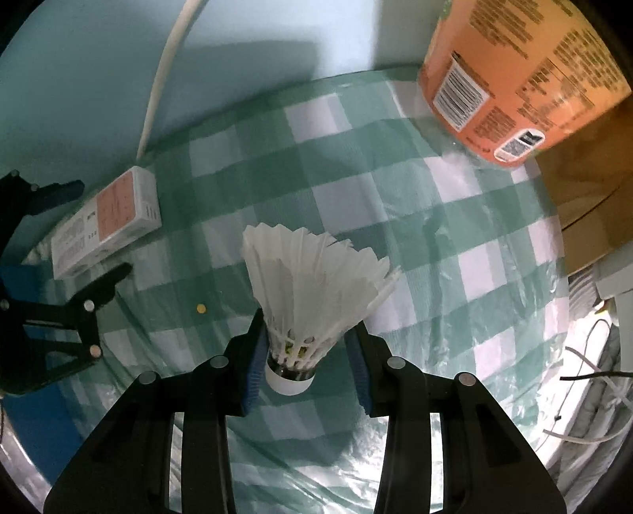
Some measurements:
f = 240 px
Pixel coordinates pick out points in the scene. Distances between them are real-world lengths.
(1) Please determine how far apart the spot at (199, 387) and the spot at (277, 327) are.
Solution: 1.6 in
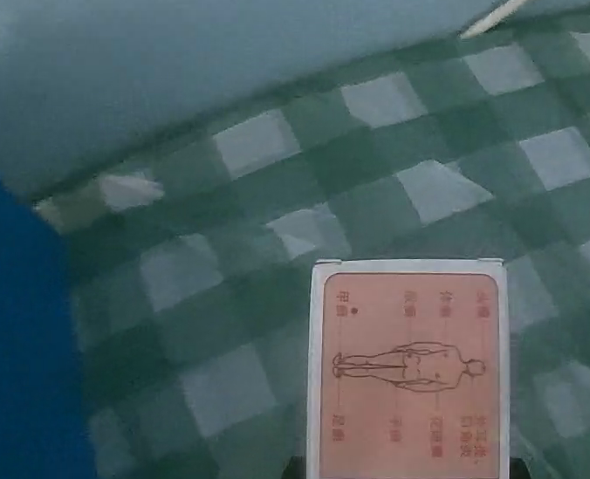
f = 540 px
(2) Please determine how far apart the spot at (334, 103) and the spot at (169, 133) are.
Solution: 3.6 in
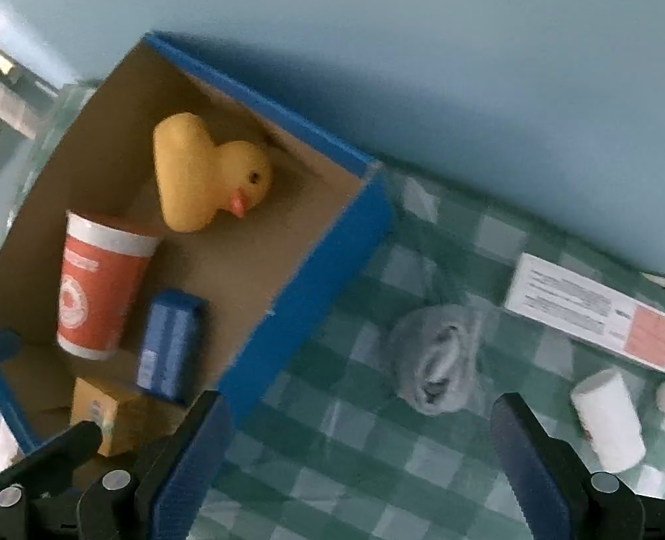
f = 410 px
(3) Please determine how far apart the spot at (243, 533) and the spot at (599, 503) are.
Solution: 12.7 in
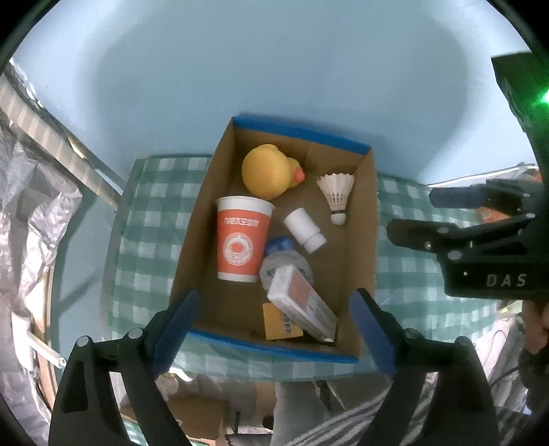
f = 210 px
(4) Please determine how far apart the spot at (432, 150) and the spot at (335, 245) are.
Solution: 10.5 in
